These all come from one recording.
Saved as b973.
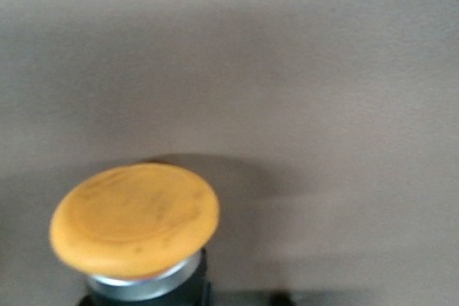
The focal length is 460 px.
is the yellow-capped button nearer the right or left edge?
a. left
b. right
a
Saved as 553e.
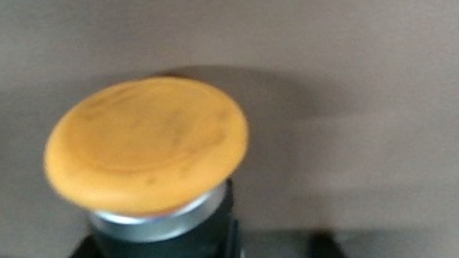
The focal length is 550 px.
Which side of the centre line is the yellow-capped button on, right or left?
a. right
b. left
b
